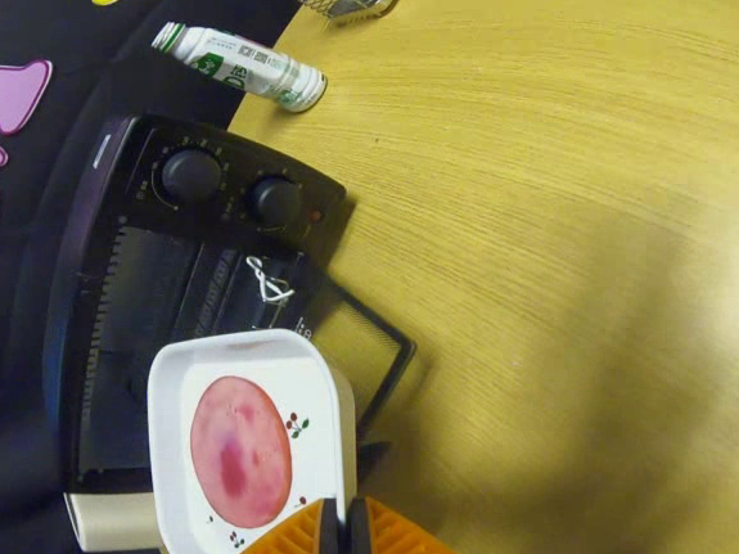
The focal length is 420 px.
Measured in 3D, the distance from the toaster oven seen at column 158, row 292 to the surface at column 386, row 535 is 24.1 centimetres.
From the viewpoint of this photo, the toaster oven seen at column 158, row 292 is 27.2 centimetres away.
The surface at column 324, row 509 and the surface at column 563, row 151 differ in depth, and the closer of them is the surface at column 324, row 509.
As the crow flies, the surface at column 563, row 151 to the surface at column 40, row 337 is 86.7 centimetres.
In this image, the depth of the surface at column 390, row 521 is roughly 11.5 centimetres.
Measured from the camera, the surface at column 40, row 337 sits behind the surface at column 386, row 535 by 51.6 centimetres.
